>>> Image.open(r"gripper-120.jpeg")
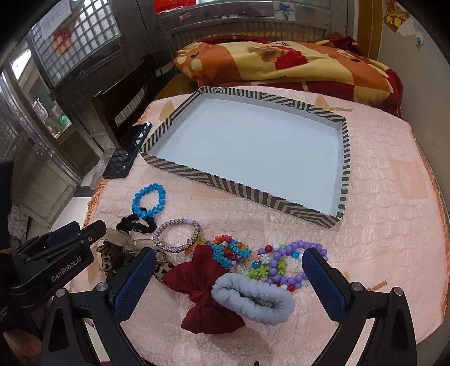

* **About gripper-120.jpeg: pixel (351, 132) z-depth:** 28.0 cm
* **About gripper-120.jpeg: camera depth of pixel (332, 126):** 28.5 cm
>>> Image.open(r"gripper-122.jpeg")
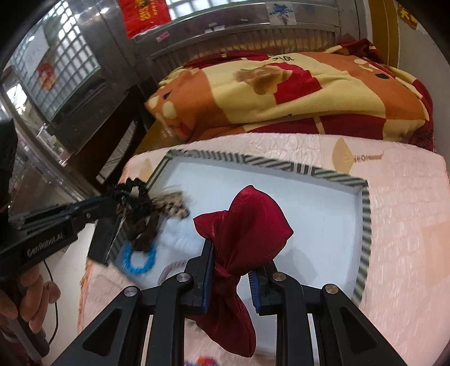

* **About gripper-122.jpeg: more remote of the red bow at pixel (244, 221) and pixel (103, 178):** pixel (103, 178)
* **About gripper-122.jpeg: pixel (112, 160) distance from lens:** 42.8 cm
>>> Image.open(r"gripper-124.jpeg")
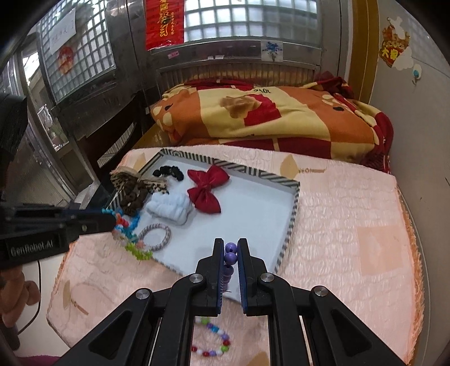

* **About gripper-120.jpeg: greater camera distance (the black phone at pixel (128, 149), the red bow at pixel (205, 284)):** the black phone
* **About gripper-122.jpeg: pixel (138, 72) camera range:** 43.6 cm
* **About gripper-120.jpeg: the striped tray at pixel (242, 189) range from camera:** 21.5 cm
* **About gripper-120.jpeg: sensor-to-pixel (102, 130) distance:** 87.3 cm
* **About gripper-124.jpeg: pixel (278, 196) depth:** 32.2 cm
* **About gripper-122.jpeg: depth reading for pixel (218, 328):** 8.4 cm
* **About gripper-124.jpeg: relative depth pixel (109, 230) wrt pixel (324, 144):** -20.3 cm
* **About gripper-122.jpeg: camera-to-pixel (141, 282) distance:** 21.4 cm
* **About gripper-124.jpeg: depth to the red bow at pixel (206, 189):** 32.2 cm
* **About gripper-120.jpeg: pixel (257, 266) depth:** 18.9 cm
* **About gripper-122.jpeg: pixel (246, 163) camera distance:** 25.5 cm
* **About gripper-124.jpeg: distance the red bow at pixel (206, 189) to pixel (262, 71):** 50.9 cm
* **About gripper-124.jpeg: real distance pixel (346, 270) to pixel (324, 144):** 27.2 cm
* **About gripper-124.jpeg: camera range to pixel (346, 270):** 22.1 cm
